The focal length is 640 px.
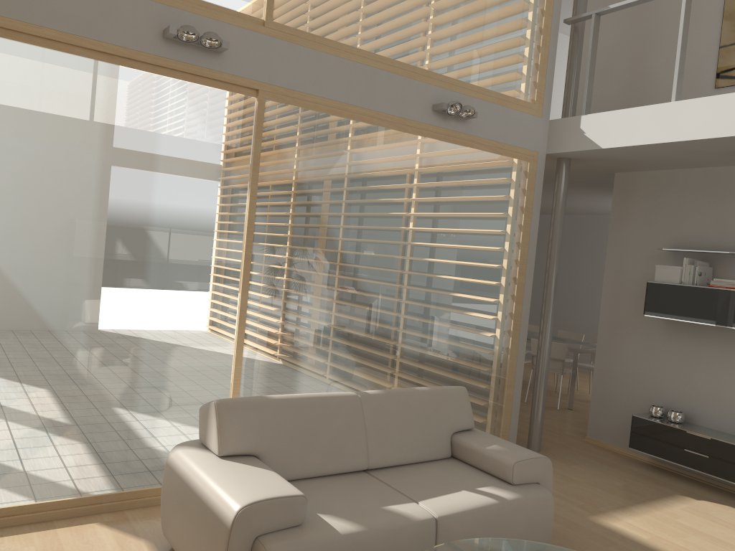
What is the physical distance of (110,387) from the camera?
12.3ft

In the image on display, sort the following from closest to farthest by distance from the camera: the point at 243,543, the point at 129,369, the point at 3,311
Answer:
the point at 243,543 < the point at 3,311 < the point at 129,369

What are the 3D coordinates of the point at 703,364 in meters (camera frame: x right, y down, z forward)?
(2.90, 0.77, 5.51)

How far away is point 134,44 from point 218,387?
2.13m

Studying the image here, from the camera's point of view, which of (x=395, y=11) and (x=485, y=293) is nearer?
(x=395, y=11)

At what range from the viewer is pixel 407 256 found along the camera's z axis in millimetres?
4875

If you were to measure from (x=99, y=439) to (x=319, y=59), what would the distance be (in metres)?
2.78

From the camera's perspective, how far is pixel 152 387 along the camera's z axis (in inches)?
153

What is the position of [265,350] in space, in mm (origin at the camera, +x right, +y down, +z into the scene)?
(-685, 502, 4260)

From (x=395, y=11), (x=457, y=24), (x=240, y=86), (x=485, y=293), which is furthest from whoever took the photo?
(x=485, y=293)

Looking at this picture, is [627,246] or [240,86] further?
[627,246]

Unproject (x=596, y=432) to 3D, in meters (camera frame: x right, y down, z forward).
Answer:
(2.27, 1.57, 6.33)

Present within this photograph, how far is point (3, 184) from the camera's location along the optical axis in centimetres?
335

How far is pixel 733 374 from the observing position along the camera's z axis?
17.4 feet

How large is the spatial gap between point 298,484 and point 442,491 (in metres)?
0.78

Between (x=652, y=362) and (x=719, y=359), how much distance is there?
23.9 inches

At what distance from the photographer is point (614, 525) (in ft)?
14.1

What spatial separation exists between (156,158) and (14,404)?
1.58 metres

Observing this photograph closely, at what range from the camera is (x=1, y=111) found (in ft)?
10.9

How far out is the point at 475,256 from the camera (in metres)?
5.28

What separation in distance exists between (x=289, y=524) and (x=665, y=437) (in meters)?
3.91

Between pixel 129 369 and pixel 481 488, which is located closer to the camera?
pixel 481 488

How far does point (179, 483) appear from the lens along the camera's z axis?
125 inches
